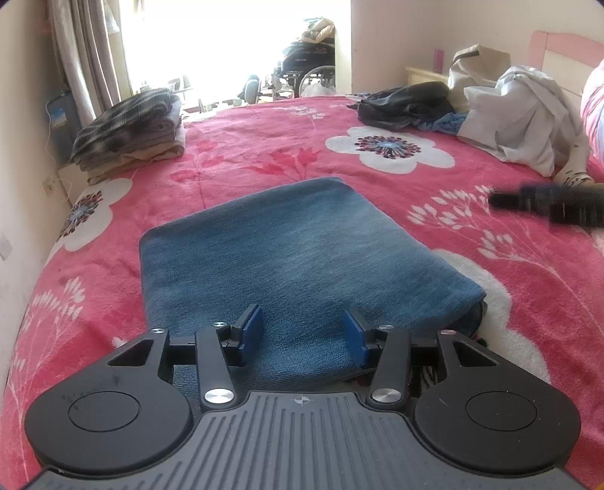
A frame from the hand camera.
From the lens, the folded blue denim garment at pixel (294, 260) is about 192 millimetres away.
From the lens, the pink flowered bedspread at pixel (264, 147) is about 524 millimetres away.
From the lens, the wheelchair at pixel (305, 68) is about 1920 millimetres away.
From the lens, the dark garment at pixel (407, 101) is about 604 millimetres away.
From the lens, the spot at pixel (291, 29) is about 1918 millimetres away.
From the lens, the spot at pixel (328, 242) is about 209 millimetres away.
